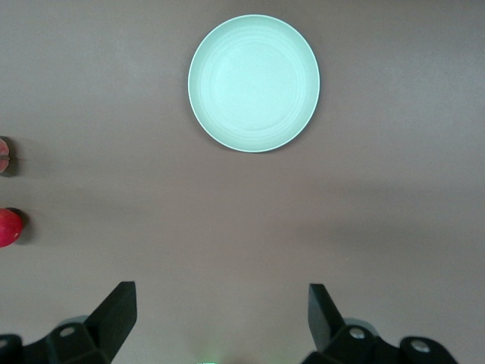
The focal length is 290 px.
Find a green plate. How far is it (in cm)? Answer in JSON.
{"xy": [253, 83], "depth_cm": 52.5}
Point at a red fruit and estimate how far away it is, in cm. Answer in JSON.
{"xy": [8, 227], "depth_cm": 56.3}
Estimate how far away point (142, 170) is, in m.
0.573
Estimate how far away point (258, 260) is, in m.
0.605
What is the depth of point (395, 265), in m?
0.594
